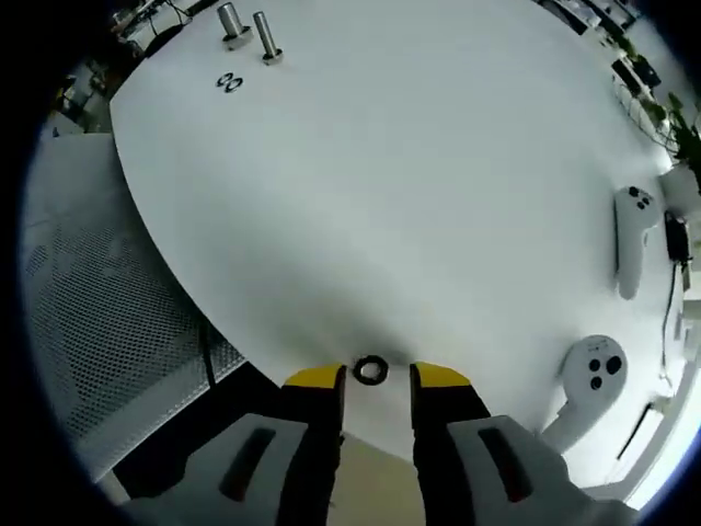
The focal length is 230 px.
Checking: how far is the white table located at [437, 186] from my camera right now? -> around 134 millimetres
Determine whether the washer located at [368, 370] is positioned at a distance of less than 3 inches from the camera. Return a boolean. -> false
